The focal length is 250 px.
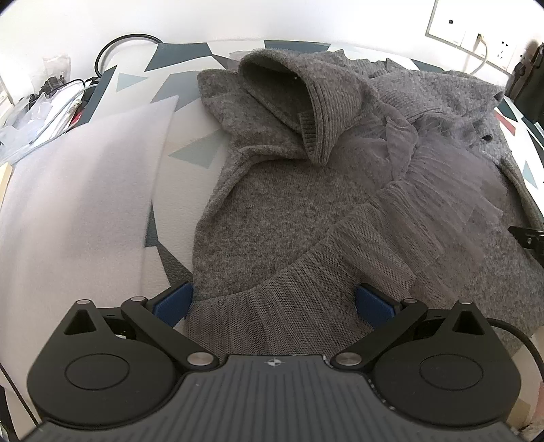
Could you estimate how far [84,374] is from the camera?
1.64 inches

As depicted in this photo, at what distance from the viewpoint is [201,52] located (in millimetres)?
311

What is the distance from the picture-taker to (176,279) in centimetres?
15.4

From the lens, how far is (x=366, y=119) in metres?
0.207

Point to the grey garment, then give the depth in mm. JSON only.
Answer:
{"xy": [272, 217], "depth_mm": 171}

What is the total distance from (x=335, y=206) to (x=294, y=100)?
3.97 inches

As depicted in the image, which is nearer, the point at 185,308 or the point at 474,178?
the point at 185,308

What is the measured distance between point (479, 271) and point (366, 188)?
114 millimetres

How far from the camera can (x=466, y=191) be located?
173 mm

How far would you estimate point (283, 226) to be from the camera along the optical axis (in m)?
0.167

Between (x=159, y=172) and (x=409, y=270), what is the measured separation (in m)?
0.203

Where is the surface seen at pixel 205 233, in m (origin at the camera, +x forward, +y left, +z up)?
(0.162, 0.045, -0.005)

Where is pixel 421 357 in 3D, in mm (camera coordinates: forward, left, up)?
(53, -40, -36)

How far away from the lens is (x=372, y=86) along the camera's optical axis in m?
0.193

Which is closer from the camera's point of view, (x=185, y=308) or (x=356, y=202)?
(x=185, y=308)

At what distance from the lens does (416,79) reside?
23.0cm

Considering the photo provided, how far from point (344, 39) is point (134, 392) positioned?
49.1 cm

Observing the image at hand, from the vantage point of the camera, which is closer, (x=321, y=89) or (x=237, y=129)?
(x=321, y=89)
